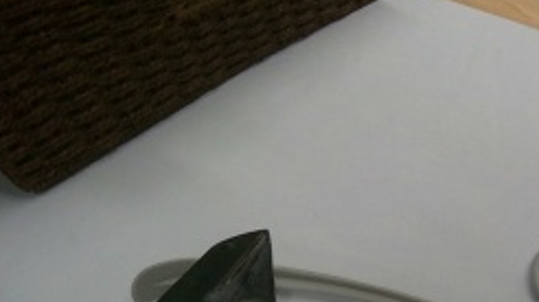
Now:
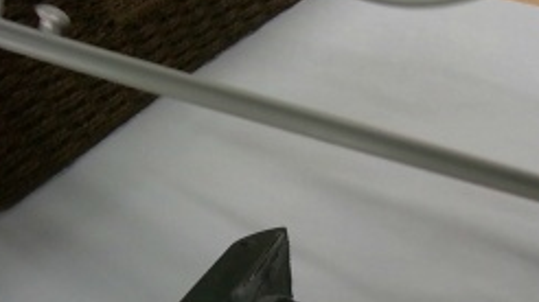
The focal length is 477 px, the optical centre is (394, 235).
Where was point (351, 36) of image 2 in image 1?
[401, 55]
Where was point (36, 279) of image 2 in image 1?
[69, 266]
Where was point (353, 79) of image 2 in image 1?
[402, 99]
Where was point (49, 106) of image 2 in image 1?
[100, 92]
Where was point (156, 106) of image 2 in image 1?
[201, 102]
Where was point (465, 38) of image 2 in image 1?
[515, 70]
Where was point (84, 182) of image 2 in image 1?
[124, 172]
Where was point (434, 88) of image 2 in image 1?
[484, 118]
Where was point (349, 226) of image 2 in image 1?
[393, 249]
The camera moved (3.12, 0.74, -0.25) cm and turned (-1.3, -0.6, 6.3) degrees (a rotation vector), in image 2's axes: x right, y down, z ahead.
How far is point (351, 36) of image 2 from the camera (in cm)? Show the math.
In image 1: (401, 55)
Lens distortion: small
With the camera's turn undone = (401, 55) rotated by (1.3, 0.6, -6.3) degrees = (386, 43)
Shift in x = 386 - 351 = 35 px
Pixels from centre = 386 - 394 = -8 px
Depth = (focal length · move right - pixels from centre · move ahead) / shift = (477 · 3.12 - (-8) · (-0.25)) / 35 = (1488.24 - 2) / 35 = 1486.24 / 35 = 42.5 cm
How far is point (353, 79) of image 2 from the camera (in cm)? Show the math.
In image 1: (402, 99)
Lens distortion: small
With the camera's turn undone = (402, 99) rotated by (1.3, 0.6, -6.3) degrees = (391, 87)
Shift in x = 391 - 353 = 38 px
Pixels from centre = 391 - 394 = -3 px
Depth = (focal length · move right - pixels from centre · move ahead) / shift = (477 · 3.12 - (-3) · (-0.25)) / 38 = (1488.24 - 0.75) / 38 = 1487.49 / 38 = 39.1 cm
